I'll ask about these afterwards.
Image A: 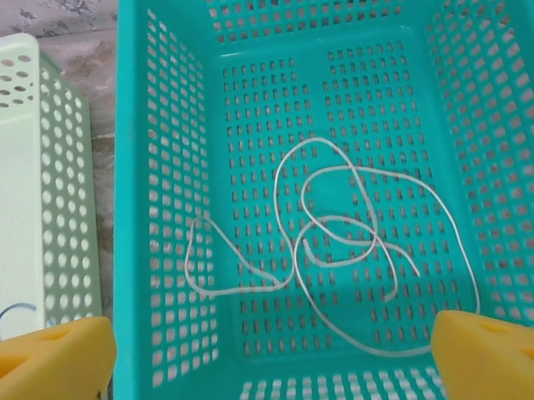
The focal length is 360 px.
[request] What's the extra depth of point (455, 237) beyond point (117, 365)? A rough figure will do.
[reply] ~90 mm.
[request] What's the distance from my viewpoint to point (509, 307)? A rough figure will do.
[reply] ~234 mm.
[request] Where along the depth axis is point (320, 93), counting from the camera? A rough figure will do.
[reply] ~316 mm.
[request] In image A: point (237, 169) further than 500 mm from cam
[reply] No.
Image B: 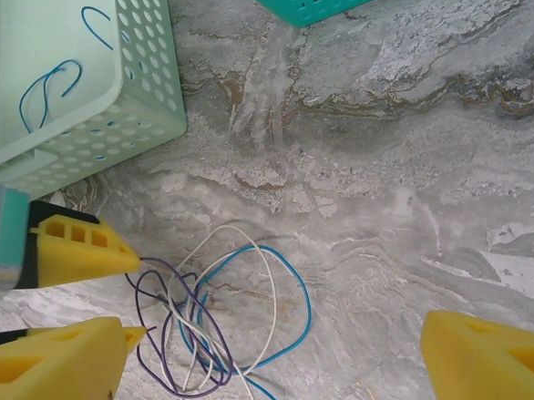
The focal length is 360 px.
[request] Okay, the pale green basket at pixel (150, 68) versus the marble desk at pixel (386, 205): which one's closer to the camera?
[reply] The marble desk.
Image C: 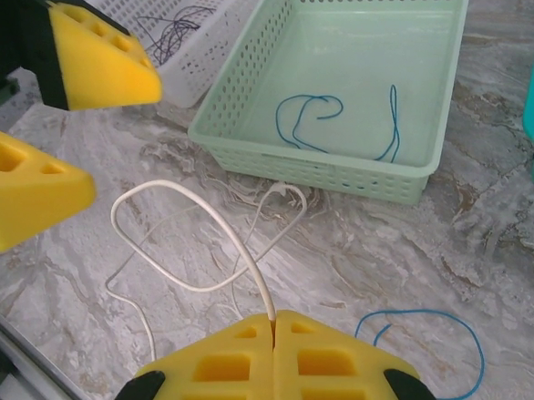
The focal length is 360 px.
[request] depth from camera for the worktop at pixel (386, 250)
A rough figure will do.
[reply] ~354 mm.
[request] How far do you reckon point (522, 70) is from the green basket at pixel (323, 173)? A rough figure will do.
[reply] ~279 mm.
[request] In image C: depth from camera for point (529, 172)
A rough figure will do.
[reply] ~354 mm.
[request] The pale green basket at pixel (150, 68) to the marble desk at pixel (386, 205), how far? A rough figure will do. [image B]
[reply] ~186 mm.
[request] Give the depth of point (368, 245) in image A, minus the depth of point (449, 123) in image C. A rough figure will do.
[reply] -126 mm.
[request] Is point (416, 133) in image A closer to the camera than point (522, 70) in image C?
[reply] Yes.
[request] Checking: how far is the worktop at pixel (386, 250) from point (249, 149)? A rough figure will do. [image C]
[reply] ~171 mm.
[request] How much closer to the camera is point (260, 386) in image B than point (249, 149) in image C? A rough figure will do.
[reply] 132 mm.
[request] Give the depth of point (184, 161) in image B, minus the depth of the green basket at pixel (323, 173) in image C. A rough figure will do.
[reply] -85 mm.
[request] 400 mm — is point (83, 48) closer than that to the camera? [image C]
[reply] Yes.
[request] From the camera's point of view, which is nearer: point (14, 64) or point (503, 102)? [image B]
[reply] Point (503, 102).
